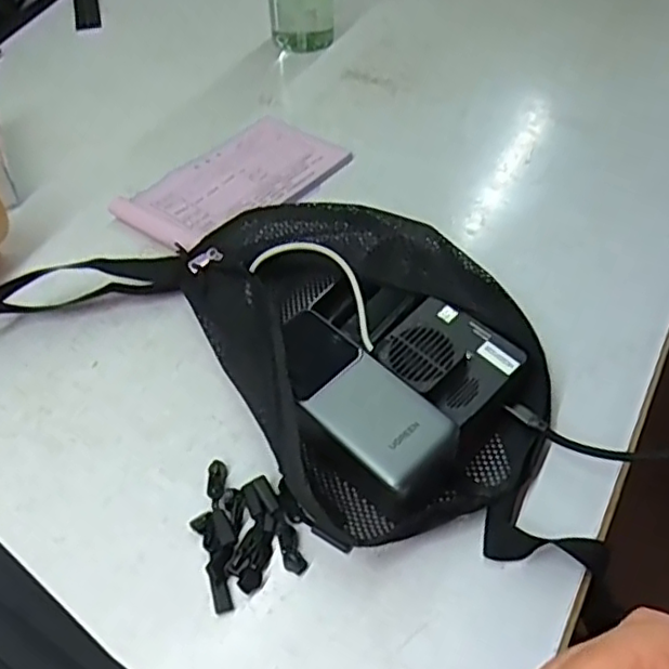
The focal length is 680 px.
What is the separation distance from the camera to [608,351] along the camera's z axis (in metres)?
0.84

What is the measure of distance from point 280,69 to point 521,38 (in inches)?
17.62

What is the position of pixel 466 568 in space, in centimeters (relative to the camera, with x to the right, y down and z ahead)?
(7.1, 12.7, 36.7)

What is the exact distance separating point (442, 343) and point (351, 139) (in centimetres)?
32.3

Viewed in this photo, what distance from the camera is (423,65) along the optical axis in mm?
1018

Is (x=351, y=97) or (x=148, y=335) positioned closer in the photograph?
(x=148, y=335)

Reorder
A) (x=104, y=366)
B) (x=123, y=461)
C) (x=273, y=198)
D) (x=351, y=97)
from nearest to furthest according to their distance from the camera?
(x=123, y=461) → (x=104, y=366) → (x=273, y=198) → (x=351, y=97)

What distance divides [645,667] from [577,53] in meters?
0.98

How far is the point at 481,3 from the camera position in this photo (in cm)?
97.1

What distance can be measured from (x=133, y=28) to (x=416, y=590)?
2.458 ft

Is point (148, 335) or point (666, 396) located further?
point (666, 396)

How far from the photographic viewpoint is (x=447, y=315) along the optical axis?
432 mm

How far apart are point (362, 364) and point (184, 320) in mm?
150

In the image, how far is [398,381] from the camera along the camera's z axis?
39.2cm

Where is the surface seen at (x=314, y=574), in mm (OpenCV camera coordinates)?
(-11, 130, 368)

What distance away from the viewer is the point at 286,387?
38.5cm

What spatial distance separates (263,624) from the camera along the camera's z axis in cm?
35.3

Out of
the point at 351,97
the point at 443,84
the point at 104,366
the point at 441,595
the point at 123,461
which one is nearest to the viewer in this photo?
the point at 441,595

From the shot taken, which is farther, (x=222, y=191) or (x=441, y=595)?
(x=222, y=191)

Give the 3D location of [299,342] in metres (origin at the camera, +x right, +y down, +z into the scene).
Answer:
(-0.021, 0.005, 0.409)

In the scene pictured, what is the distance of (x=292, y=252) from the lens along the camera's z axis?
0.47 metres

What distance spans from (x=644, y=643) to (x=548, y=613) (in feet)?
0.40

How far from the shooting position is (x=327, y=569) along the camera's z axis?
0.37 m
